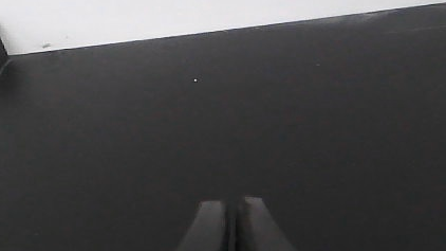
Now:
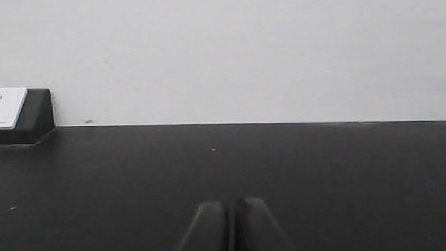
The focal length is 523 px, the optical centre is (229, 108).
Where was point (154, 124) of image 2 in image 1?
[124, 41]
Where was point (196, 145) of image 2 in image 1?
[174, 74]
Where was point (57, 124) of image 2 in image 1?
[11, 53]
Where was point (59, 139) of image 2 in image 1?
[16, 75]
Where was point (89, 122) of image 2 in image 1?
[47, 46]
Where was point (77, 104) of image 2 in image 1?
[28, 29]
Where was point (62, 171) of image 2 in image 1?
[24, 132]
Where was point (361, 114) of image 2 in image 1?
[364, 5]
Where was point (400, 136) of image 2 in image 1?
[410, 34]
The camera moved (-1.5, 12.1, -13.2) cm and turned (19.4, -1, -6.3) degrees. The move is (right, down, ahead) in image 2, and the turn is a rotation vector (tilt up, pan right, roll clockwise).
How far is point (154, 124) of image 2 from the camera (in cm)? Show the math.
Same point in image 1: (124, 41)
Lens distortion: small
Corrected for the turn = (124, 41) rotated by (-19.4, 1, 6.3) degrees = (131, 209)
Shift in y = 209 − 124 = 85 px
Pixels from centre = 209 − 108 = 101 px
Depth = (focal length × move down − pixels from centre × move ahead) ÷ shift = (523 × 12.1 − 101 × (-13.2)) ÷ 85 = (6328.3 − (-1333.2)) ÷ 85 = 7661.5 ÷ 85 = 90.1 cm
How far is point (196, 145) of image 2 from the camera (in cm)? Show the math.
Same point in image 1: (174, 74)
Lens distortion: small
Corrected for the turn = (174, 74) rotated by (-19.4, 1, 6.3) degrees = (176, 249)
Shift in y = 249 − 145 = 104 px
Pixels from centre = 249 − 108 = 141 px
Depth = (focal length × move down − pixels from centre × move ahead) ÷ shift = (523 × 12.1 − 141 × (-13.2)) ÷ 104 = (6328.3 − (-1861.2)) ÷ 104 = 8189.5 ÷ 104 = 78.7 cm
